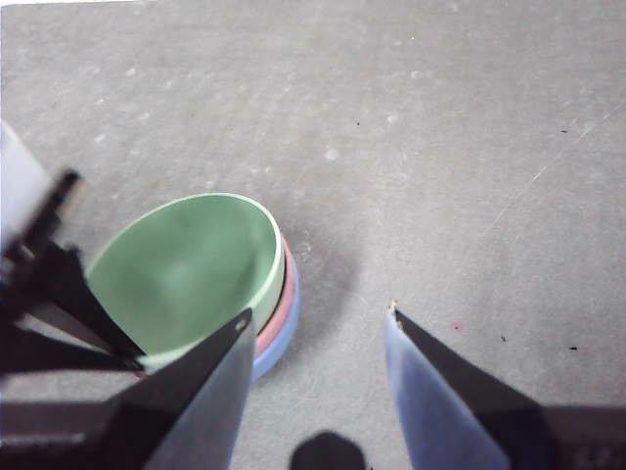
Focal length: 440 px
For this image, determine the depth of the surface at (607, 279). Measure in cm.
37.5 centimetres
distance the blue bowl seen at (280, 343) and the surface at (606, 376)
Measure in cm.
24.7 centimetres
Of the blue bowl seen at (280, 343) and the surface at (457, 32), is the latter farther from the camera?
Yes
